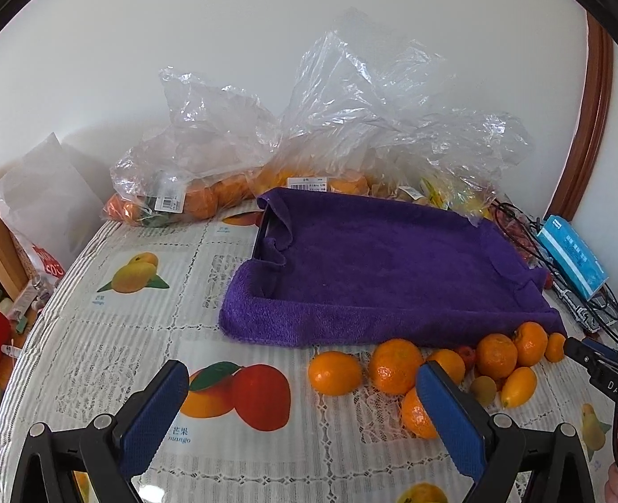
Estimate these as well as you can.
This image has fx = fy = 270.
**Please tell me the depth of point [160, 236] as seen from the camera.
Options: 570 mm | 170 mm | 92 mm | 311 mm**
311 mm

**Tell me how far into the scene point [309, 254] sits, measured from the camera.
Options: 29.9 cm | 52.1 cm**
29.9 cm

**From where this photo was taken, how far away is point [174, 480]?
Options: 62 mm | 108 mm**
108 mm

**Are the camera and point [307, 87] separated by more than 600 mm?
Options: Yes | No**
No

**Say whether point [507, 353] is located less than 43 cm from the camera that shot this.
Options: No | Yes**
Yes

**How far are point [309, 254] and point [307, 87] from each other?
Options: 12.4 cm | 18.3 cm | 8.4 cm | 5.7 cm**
18.3 cm

